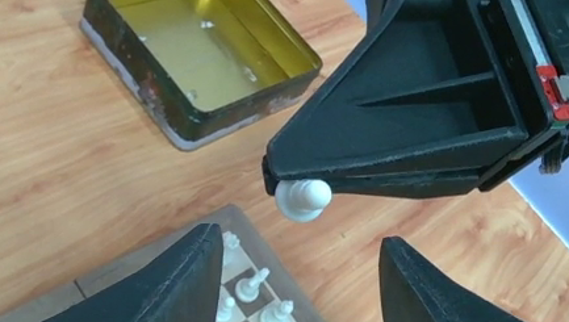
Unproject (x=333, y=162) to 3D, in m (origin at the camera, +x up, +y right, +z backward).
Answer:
(0.000, 0.015, -0.171)

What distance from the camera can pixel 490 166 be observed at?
19.6 cm

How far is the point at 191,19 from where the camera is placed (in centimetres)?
60.3

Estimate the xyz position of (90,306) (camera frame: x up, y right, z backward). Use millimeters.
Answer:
(-24, -31, -92)

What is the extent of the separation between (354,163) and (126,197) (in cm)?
32.0

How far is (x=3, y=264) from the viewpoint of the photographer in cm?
38.5

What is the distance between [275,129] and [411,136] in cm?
39.1

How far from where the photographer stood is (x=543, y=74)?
17.6 centimetres

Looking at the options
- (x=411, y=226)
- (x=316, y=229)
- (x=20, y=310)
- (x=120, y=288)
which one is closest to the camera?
(x=120, y=288)

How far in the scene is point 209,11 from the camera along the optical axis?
624mm

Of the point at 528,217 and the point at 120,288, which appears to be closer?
the point at 120,288

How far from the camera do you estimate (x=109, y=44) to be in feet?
1.69

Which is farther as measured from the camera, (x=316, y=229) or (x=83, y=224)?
(x=316, y=229)

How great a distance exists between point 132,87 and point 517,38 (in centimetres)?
39.4

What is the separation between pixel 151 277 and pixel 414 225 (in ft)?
1.63

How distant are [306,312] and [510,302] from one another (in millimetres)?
253

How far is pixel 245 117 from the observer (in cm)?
52.9

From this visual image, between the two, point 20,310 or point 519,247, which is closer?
point 20,310

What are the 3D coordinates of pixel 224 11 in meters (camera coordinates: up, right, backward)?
(0.165, -0.066, -0.632)

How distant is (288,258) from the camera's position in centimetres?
48.6

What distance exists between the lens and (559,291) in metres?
0.61

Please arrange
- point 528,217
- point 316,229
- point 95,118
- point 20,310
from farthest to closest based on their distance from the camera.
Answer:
1. point 528,217
2. point 316,229
3. point 95,118
4. point 20,310

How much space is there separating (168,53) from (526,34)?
427 millimetres
